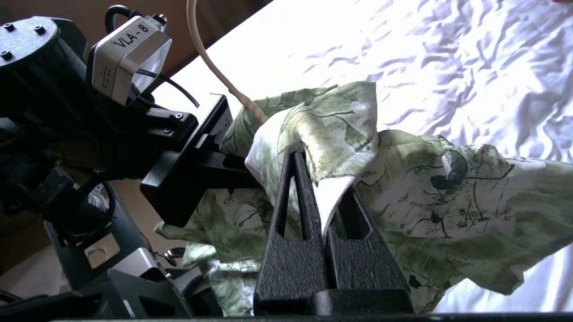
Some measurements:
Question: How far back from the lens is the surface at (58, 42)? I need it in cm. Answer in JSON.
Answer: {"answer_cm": 19.8}

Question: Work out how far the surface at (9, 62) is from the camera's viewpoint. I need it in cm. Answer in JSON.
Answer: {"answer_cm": 18.2}

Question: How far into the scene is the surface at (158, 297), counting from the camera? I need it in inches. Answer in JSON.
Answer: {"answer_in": 18.7}

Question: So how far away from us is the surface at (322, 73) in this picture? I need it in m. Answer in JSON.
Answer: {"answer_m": 0.709}

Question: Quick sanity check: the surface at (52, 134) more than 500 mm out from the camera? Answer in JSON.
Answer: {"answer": false}

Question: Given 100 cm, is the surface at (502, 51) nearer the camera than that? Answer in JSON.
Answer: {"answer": true}

